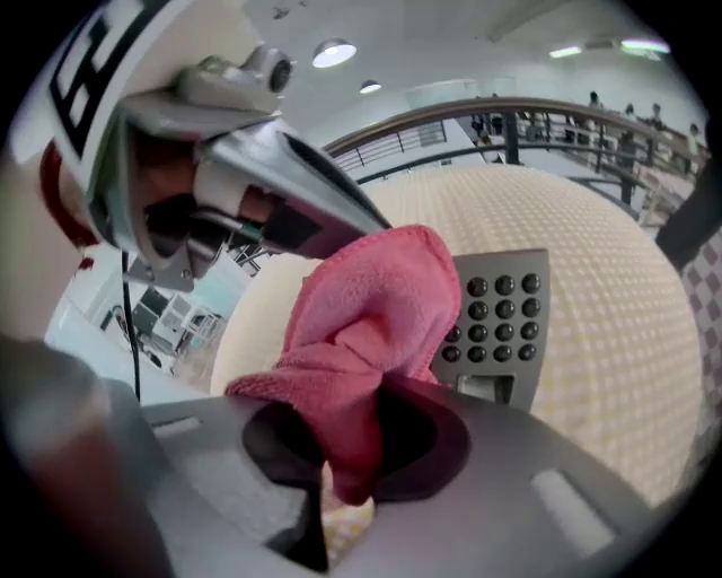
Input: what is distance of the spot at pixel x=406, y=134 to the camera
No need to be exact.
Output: 516 centimeters.
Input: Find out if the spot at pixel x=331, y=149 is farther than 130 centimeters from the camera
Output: No.
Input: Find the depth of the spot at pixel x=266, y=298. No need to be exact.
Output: 42 centimeters.
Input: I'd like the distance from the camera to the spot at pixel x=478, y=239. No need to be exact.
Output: 22 centimeters.
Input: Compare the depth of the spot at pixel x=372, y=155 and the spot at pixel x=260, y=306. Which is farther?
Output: The spot at pixel x=372, y=155.
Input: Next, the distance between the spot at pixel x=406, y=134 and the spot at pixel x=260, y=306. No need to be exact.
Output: 780 centimeters.
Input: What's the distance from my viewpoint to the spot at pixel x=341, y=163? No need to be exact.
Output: 648 centimeters.
